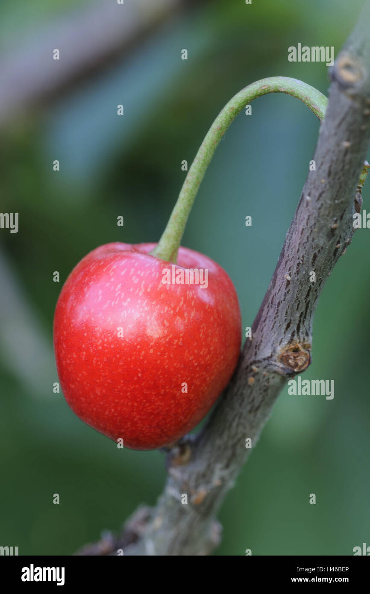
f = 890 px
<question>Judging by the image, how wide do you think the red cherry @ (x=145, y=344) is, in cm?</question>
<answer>I'd put it at 2 centimeters.</answer>
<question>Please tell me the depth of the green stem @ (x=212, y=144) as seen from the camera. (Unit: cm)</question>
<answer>Around 9 centimeters.</answer>
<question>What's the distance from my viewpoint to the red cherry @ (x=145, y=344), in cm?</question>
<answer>Estimated at 9 centimeters.</answer>
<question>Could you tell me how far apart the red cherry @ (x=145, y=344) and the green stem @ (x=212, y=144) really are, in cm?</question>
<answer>I get 2 centimeters.</answer>
